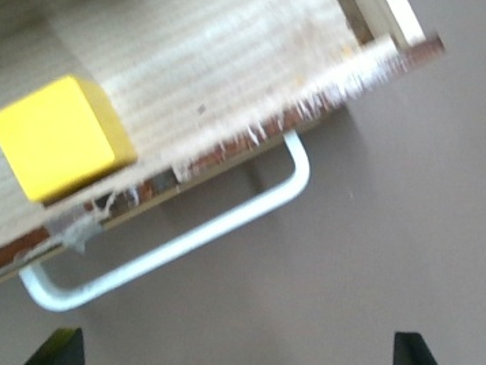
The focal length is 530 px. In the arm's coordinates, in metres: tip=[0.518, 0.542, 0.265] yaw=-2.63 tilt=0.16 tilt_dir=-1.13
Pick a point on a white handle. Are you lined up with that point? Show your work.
White handle: at (59, 300)
Where the gripper would land: (259, 239)
Gap right in the image ≈ -0.105 m
Gap up in the image ≈ -0.013 m
Image right, in the arm's axes = (cos(yaw), sin(yaw)) = (cos(-2.63), sin(-2.63)) = (-0.872, -0.490)
Image up, in the arm's axes = (-sin(yaw), cos(yaw)) = (0.490, -0.872)
Move = gap right * image right + gap up * image up = -0.105 * (-0.872, -0.490) + (-0.013) * (0.490, -0.872) = (0.085, 0.063) m
Goal = tip + move = (0.518, 0.542) + (0.085, 0.063) = (0.603, 0.605) m
Distance to move = sqrt(0.085^2 + 0.063^2) = 0.106 m
Lined up (within 0.02 m)? 0.106 >= 0.02, so no
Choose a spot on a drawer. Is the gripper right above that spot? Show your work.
Drawer: at (240, 8)
Where the gripper would land: (259, 239)
Gap right in the image ≈ -0.007 m
Gap up in the image ≈ 0.152 m
Image right, in the arm's axes = (cos(yaw), sin(yaw)) = (cos(-2.63), sin(-2.63)) = (-0.872, -0.490)
Image up, in the arm's axes = (-sin(yaw), cos(yaw)) = (0.490, -0.872)
Move = gap right * image right + gap up * image up = -0.007 * (-0.872, -0.490) + 0.152 * (0.490, -0.872) = (0.081, -0.129) m
Goal = tip + move = (0.518, 0.542) + (0.081, -0.129) = (0.599, 0.413) m
Distance to move = sqrt(0.081^2 + (-0.129)^2) = 0.152 m
Lined up (within 0.02 m)? 0.152 >= 0.02, so no
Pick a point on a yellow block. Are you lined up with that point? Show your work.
Yellow block: at (61, 136)
Where the gripper would land: (259, 239)
Gap right in the image ≈ -0.095 m
Gap up in the image ≈ 0.073 m
Image right, in the arm's axes = (cos(yaw), sin(yaw)) = (cos(-2.63), sin(-2.63)) = (-0.872, -0.490)
Image up, in the arm's axes = (-sin(yaw), cos(yaw)) = (0.490, -0.872)
Move = gap right * image right + gap up * image up = -0.095 * (-0.872, -0.490) + 0.073 * (0.490, -0.872) = (0.119, -0.017) m
Goal = tip + move = (0.518, 0.542) + (0.119, -0.017) = (0.637, 0.525) m
Distance to move = sqrt(0.119^2 + (-0.017)^2) = 0.120 m
Lined up (within 0.02 m)? 0.120 >= 0.02, so no
